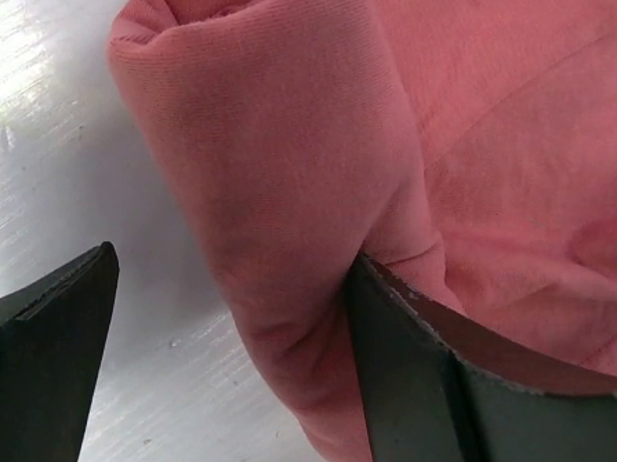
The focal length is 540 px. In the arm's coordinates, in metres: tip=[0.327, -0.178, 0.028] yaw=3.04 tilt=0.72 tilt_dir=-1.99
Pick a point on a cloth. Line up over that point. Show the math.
Cloth: at (423, 66)
Spot straight below the gripper: (229, 262)
Error right in the picture: about 0.061 m
Error up in the picture: about 0.054 m
Picture right, in the arm's axes = (cos(yaw), sin(yaw)) = (cos(3.04), sin(3.04)) = (-0.995, 0.101)
Picture up, in the arm's axes = (-sin(yaw), cos(yaw)) = (-0.101, -0.995)
Move = error right * picture right + error up * picture up = 0.061 * (-0.995, 0.101) + 0.054 * (-0.101, -0.995) = (-0.066, -0.048) m
Goal = tip + move = (0.327, -0.178) + (-0.066, -0.048) = (0.261, -0.226) m
Length of the move = sqrt((-0.066)^2 + (-0.048)^2) = 0.082 m
Already lined up (within 0.02 m)? 0.082 >= 0.02, so no
